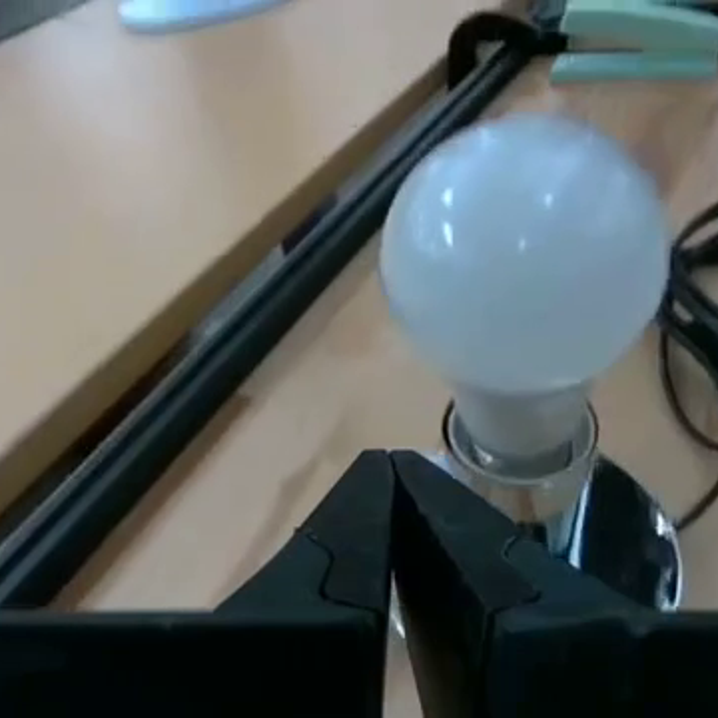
1. In the wrist camera, up or down from the end effector centerline, how far is the bulb at (x=527, y=236)? (Unit: millimetres) Use a full sentence.
In the tool frame, the up-or-down offset from the tool line to the bulb at (x=527, y=236) is 38 millimeters up.
2. Report the distance the bulb at (x=527, y=236) lies ahead of the fingertips along the gripper's heading. (Unit: millimetres) Use a full sentence.
To be level with the bulb at (x=527, y=236), the gripper must still advance 18 millimeters.
3. Could you work out how far sideways the hand must move to line up with the bulb at (x=527, y=236)? (Unit: millimetres) Use a full sentence.
Centering the tool tip on the bulb at (x=527, y=236) calls for a sideways translation of 25 millimeters to the right.
